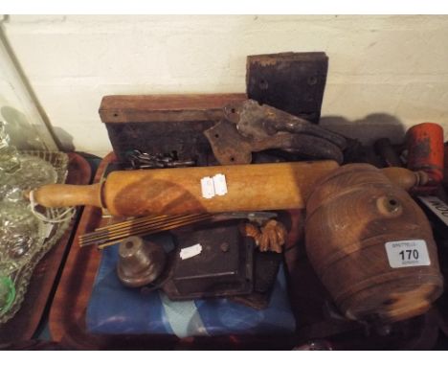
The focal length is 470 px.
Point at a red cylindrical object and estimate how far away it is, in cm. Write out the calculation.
Position in the image: (426, 150)
Edges: (421, 124), (433, 185)
Span in the image = sqrt((433 - 421)^2 + (185 - 124)^2) = 62 px
Actual span: about 7.7 cm
Distance from the camera = focal length * actual span / span in the image = 470 * 7.7 / 62 = 58.4 cm
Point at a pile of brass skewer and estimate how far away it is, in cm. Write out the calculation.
Position in the image: (139, 228)
Edges: (79, 240), (212, 214)
Span in the image = sqrt((212 - 79)^2 + (240 - 214)^2) = 136 px
Actual span: about 15.6 cm
Distance from the camera = focal length * actual span / span in the image = 470 * 15.6 / 136 = 53.9 cm
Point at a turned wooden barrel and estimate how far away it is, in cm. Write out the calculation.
Position in the image: (370, 246)
Edges: (330, 173), (411, 315)
Span in the image = sqrt((411 - 330)^2 + (315 - 173)^2) = 163 px
Actual span: about 14.5 cm
Distance from the camera = focal length * actual span / span in the image = 470 * 14.5 / 163 = 41.8 cm
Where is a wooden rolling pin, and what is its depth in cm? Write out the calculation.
Position in the image: (190, 192)
Edges: (35, 197), (337, 166)
Span in the image = sqrt((337 - 35)^2 + (197 - 166)^2) = 304 px
Actual span: about 34.1 cm
Distance from the camera = focal length * actual span / span in the image = 470 * 34.1 / 304 = 52.7 cm
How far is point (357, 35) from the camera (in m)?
0.512
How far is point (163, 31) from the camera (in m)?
0.512
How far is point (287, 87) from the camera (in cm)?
53.7
